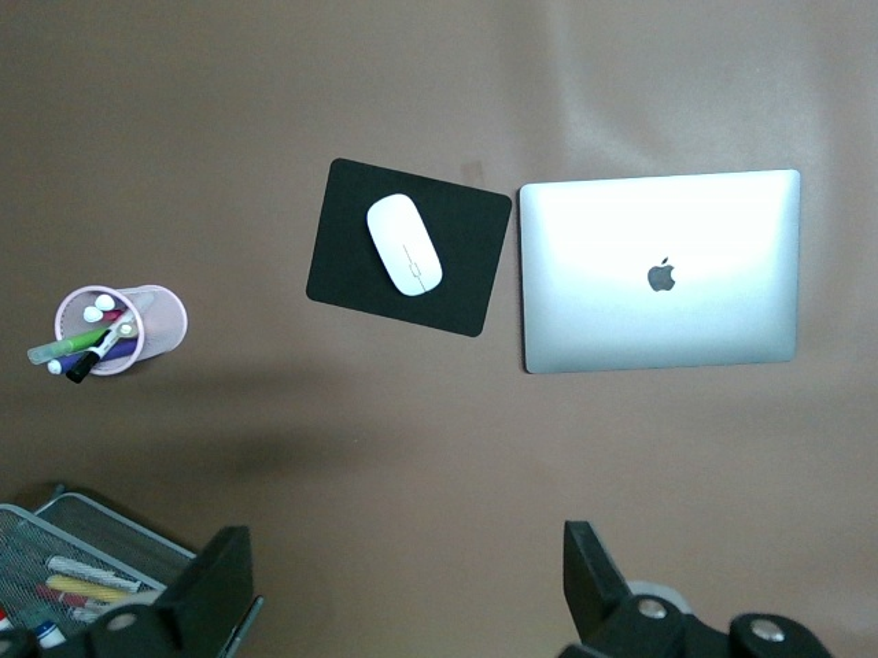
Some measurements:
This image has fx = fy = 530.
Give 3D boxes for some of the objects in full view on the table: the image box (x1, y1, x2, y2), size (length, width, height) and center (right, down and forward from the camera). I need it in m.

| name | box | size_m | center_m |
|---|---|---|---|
| pink mesh pen holder | [55, 285, 188, 376] | [0.091, 0.086, 0.092] | [-0.337, -0.006, 0.582] |

